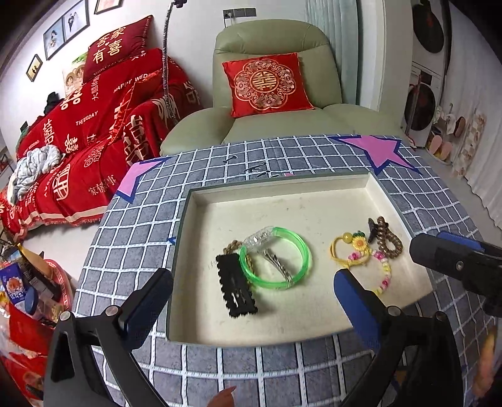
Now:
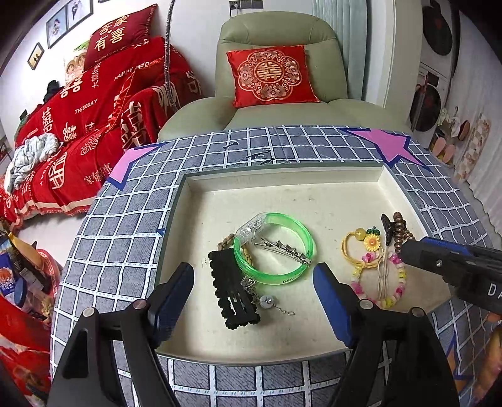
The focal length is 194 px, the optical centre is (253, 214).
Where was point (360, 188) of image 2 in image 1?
[348, 195]
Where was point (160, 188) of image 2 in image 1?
[167, 201]
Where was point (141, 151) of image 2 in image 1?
[146, 166]
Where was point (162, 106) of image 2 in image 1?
[162, 119]
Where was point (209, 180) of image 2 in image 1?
[212, 193]
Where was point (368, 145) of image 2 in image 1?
[358, 152]
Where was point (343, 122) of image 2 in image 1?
[335, 130]
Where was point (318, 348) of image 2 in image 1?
[309, 335]
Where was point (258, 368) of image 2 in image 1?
[258, 352]
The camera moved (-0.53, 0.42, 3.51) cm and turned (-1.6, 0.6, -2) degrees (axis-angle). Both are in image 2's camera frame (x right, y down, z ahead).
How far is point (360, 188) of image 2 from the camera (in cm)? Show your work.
Same point in image 1: (348, 195)
Lens distortion: too large to triangulate
Estimated depth: about 25.0 cm
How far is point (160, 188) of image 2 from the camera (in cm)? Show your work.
Same point in image 1: (167, 201)
Lens distortion: too large to triangulate
Estimated depth: about 28.0 cm
